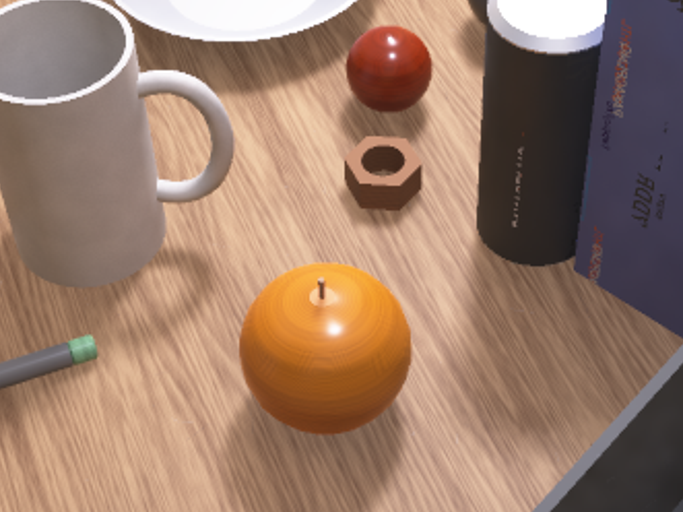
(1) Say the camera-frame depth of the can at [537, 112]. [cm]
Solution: 60.7 centimeters
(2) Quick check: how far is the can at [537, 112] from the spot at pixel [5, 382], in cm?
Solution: 25.0 centimeters
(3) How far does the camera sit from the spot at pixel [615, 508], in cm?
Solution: 51.7 centimeters
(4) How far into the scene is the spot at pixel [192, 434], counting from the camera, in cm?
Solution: 62.7 centimeters
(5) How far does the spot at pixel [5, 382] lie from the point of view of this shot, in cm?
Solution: 64.0 centimeters
